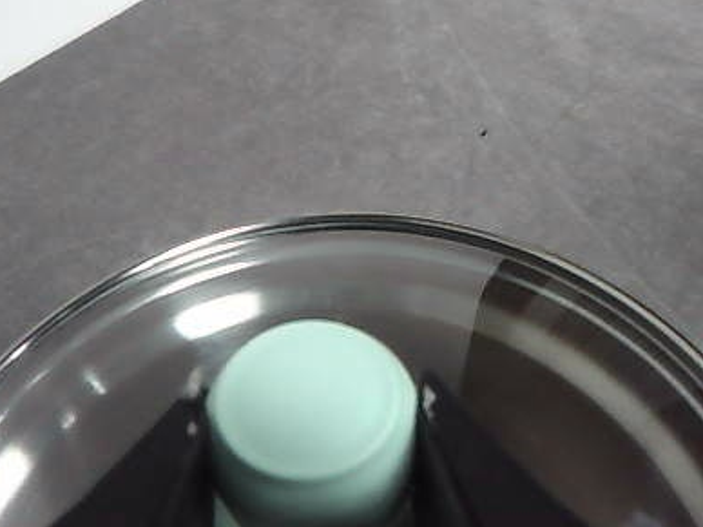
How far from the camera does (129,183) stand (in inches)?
17.73

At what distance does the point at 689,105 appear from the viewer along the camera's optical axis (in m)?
0.468

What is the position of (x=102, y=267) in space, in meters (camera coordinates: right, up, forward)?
(-0.124, -0.002, 0.405)

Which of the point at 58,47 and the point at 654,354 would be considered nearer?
the point at 654,354

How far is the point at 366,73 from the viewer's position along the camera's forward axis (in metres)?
0.514

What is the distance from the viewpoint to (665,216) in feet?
1.333

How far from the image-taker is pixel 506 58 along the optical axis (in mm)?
514

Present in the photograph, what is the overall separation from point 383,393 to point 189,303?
0.089 m

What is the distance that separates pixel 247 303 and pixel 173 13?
448 millimetres

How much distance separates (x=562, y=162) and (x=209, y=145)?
0.197m

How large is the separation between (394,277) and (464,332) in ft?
0.068

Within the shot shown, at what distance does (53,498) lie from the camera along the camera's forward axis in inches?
6.73

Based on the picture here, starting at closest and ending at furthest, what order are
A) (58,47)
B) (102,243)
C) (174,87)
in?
(102,243) < (174,87) < (58,47)

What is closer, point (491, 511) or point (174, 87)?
point (491, 511)

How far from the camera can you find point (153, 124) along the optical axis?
1.603ft

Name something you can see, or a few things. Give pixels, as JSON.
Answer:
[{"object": "glass", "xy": [84, 392]}]

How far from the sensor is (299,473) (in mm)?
103

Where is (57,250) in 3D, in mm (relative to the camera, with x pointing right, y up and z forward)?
(-150, 6, 414)
